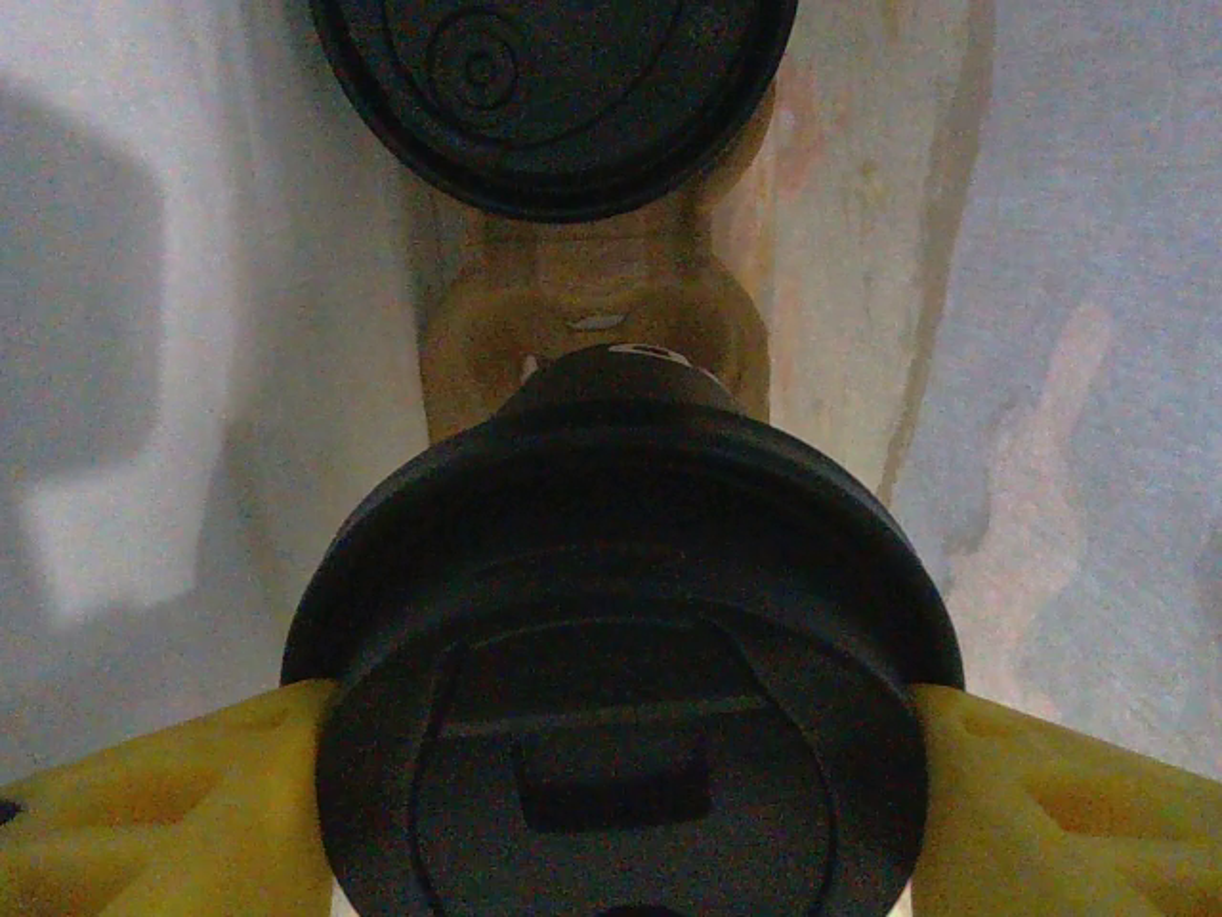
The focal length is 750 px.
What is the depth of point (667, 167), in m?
0.138
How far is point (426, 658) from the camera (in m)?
0.070
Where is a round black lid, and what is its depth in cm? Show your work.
Location: (541, 109)
Opposite edges: (359, 110), (753, 110)
Size in the image = 753 - 359 = 394 px
Actual size: about 7.2 cm
Depth = focal length * actual size / size in the image = 750 * 7.2 / 394 = 13.7 cm
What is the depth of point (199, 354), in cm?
11.2
